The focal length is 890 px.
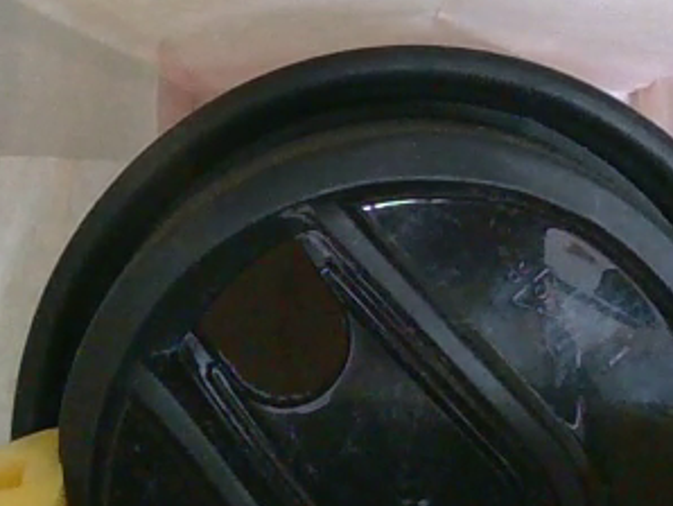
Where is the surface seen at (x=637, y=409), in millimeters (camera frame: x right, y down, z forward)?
(28, 15, 83)

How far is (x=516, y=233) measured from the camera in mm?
82

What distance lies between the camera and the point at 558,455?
82 millimetres

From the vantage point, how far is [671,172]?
0.091 metres

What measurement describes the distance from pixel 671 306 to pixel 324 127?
0.039 meters

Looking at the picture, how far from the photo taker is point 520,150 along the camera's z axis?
0.265 ft

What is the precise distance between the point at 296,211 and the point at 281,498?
27 mm

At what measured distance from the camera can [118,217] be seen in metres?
0.095

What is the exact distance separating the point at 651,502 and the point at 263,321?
0.040 meters

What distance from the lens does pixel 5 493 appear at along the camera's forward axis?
0.084 metres

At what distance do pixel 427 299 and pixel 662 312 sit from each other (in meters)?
0.022

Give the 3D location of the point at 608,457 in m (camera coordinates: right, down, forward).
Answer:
(0.026, 0.019, 0.084)

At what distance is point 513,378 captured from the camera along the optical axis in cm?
8.3

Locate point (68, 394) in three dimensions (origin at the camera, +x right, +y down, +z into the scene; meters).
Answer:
(-0.024, 0.013, 0.085)

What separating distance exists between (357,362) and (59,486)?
30mm

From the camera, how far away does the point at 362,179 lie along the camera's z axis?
80 mm

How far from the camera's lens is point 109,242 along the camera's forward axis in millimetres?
95
